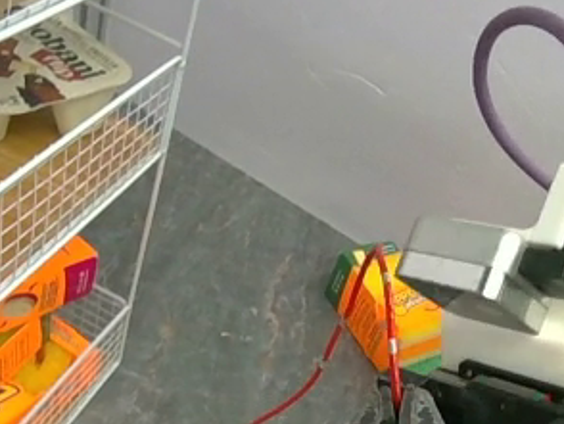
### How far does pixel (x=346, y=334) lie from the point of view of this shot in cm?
79.8 cm

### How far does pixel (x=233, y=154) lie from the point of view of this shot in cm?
99.6 cm

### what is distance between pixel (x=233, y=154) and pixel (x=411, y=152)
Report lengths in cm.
24.0 cm

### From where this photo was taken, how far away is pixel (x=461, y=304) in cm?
24.3 cm

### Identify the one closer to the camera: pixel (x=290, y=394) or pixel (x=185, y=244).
pixel (x=290, y=394)

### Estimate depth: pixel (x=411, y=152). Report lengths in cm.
87.9 cm

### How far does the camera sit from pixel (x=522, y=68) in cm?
77.1 cm

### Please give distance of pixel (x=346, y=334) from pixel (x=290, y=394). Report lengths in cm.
10.8 cm

